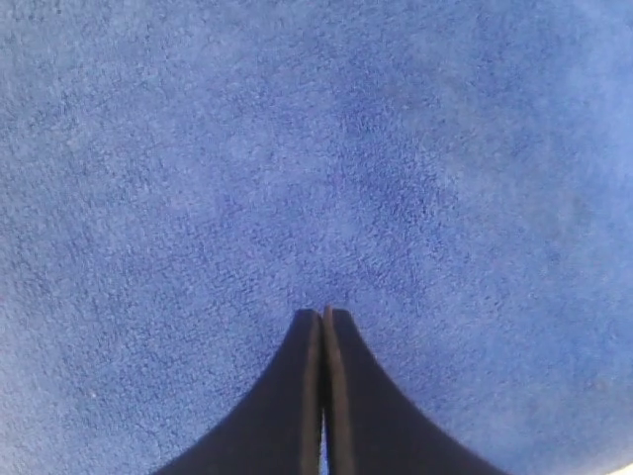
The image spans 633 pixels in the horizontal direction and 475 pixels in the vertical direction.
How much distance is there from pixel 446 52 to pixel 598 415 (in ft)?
0.39

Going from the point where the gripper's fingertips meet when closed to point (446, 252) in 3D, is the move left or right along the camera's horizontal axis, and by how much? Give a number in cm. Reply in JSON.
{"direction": "right", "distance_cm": 3.6}

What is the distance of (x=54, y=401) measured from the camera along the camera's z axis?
125 millimetres

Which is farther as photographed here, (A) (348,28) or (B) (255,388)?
(A) (348,28)

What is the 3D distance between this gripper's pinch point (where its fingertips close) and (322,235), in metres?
0.03

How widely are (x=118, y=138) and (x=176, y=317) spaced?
4.8 centimetres

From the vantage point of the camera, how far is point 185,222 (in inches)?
4.99

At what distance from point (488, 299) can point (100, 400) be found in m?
0.11

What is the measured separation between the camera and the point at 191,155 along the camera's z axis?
0.13 metres

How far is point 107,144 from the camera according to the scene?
0.402ft

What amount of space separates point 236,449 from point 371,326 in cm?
7.8

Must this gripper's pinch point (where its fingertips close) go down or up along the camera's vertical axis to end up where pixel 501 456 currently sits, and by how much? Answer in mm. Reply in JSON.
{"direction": "down", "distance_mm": 40}

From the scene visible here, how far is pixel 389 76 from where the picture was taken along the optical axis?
5.22 inches

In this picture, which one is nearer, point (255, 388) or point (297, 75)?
point (255, 388)

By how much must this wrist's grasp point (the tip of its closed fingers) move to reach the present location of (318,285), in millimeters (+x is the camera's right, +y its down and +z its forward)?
(-1, -13, 14)

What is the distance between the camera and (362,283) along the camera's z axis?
5.35 inches

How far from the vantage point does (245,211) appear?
0.13 m

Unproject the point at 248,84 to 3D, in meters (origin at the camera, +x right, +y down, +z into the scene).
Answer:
(-0.017, -0.034, 0.127)

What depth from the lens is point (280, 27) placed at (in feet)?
0.42

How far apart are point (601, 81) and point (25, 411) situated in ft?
0.59

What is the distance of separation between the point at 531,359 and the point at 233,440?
109 millimetres

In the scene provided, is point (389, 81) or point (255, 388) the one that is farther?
point (389, 81)

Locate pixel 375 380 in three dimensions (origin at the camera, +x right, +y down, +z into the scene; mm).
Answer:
(10, 28, 83)

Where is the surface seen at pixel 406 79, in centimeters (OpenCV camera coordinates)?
(2.5, -3.7, 13.3)

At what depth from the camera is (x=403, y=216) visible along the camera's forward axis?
13.6cm
